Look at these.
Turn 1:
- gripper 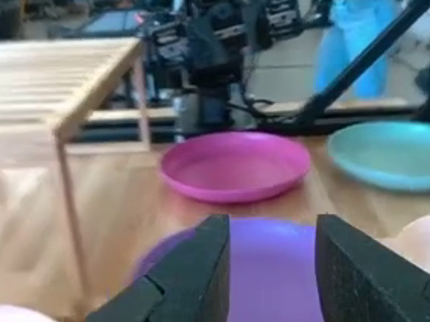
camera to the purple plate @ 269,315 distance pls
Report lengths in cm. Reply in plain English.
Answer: 40.6 cm.
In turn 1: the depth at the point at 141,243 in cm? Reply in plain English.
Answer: Maybe 52.3 cm.
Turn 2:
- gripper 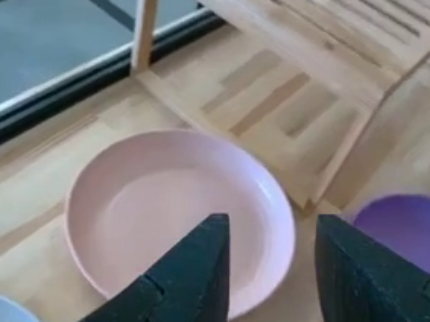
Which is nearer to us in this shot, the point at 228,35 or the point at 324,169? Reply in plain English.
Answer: Should be the point at 324,169.
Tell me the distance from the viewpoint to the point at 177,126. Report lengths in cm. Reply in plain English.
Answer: 52.6 cm or so.
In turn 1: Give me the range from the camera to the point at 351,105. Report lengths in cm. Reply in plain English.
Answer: It's roughly 85.2 cm from the lens.
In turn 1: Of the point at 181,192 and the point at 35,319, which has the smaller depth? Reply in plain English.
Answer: The point at 35,319, I think.
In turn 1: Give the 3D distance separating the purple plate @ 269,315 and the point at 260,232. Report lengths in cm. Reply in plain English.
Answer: roughly 10.4 cm
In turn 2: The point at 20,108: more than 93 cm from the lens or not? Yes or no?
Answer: No
